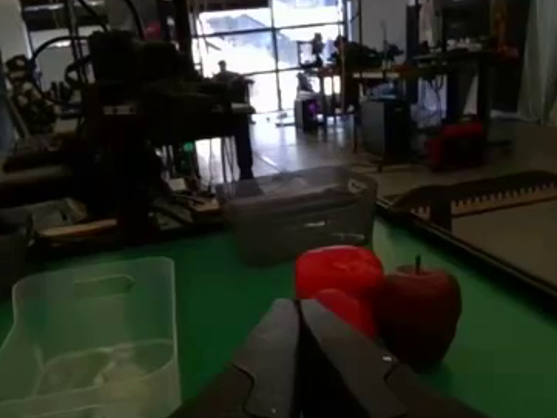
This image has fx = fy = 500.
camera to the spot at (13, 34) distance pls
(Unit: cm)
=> 438.4 cm
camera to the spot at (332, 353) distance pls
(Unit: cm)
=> 7.7 cm
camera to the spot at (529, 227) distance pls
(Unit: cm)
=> 313.9 cm
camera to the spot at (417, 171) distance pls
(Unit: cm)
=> 467.6 cm
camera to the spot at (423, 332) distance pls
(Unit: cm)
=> 37.5 cm
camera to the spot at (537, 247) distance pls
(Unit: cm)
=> 282.1 cm
